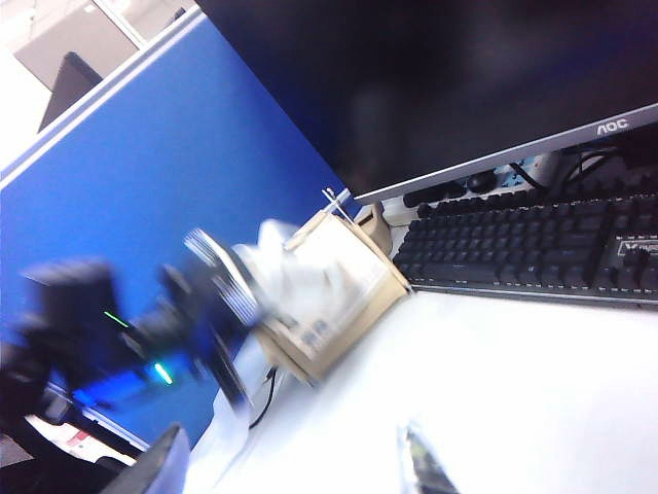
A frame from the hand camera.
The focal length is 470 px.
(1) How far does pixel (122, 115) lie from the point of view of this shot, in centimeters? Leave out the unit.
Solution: 65.9
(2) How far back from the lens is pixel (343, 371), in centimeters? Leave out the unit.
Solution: 61.7
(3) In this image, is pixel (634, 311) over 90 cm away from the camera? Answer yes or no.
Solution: no
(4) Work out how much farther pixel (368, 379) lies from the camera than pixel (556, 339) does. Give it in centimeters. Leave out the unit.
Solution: 12.7
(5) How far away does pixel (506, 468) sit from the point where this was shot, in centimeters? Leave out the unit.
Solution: 39.4
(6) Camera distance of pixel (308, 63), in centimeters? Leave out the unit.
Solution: 48.9
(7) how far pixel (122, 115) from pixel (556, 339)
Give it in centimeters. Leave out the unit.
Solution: 61.4
